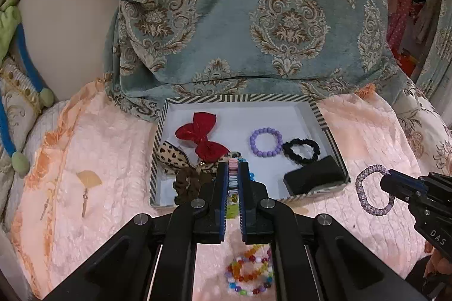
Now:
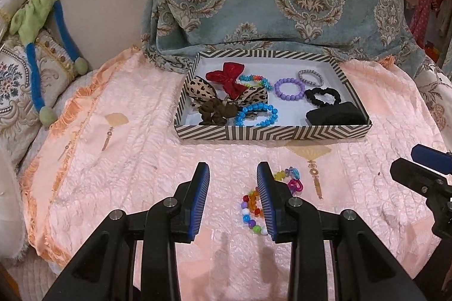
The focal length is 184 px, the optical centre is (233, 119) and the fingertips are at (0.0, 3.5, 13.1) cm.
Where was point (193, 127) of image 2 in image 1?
[169, 207]
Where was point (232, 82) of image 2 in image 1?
[204, 141]
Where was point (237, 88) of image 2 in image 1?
[210, 147]
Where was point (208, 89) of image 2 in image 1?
[179, 156]
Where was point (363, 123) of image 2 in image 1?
[341, 182]
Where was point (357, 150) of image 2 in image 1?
[334, 206]
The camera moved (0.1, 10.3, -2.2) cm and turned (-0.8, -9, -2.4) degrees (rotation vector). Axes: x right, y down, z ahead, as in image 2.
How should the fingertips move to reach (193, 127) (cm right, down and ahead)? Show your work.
Match in image 1: (169, 207)
Lens distortion: too large to triangulate
Estimated depth ≈ 25.9 cm
Right of the camera ≈ -5.8 cm
Down from the camera ≈ 1.1 cm
Offset = (right, down, depth) - fingertips = (-5.8, 1.1, 25.9) - (0.0, 3.5, 13.1) = (-5.8, -2.4, 12.8) cm
Would the fingertips close on that exact spot? no
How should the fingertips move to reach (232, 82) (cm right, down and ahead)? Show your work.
Match in image 1: (204, 141)
Lens distortion: small
Corrected for the turn = (204, 141) rotated by (0.8, 9, 2.4) degrees = (232, 138)
Shift in y = 138 - 82 = 56 px
Pixels from centre = 138 - 119 = 19 px
Depth = (focal length · move down - pixels from centre · move ahead) / shift = (184 · 10.3 - 19 · (-2.2)) / 56 = (1895.2 - (-41.8)) / 56 = 1937 / 56 = 34.6 cm
Right of the camera ≈ -0.3 cm
Down from the camera ≈ -7.1 cm
Offset = (right, down, depth) - fingertips = (-0.3, -7.1, 34.6) - (0.0, 3.5, 13.1) = (-0.3, -10.6, 21.5) cm
Would the fingertips close on that exact spot? no
